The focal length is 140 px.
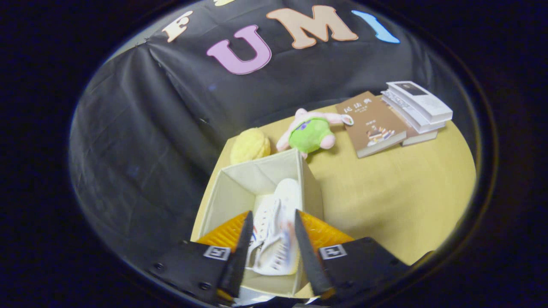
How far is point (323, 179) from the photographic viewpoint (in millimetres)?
370

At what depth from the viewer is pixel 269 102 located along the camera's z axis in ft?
2.394

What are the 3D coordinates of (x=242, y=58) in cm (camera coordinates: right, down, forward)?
(-17.6, -58.5, 51.2)

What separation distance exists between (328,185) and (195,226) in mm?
612

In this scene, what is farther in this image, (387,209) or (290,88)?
(290,88)

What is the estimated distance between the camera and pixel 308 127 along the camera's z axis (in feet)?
1.218

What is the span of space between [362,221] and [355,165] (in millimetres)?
175

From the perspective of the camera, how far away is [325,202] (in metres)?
0.327

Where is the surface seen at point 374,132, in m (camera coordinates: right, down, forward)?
(0.270, -0.085, 0.319)

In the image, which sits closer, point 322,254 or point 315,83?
point 322,254

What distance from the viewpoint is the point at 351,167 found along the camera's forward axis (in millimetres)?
350

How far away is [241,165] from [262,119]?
1.996 feet

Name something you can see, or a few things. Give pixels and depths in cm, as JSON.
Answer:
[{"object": "open cream fabric storage box", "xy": [239, 183], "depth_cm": 35.3}, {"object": "brown book", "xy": [374, 126], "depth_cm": 32.9}, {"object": "yellow plush", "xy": [250, 145], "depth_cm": 48.4}, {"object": "yellow table", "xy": [385, 197], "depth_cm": 25.5}]

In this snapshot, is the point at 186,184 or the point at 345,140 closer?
the point at 345,140

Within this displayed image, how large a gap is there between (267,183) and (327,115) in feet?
0.976

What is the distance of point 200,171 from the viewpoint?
2.656ft

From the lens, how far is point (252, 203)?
380 mm

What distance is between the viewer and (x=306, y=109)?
2.419ft
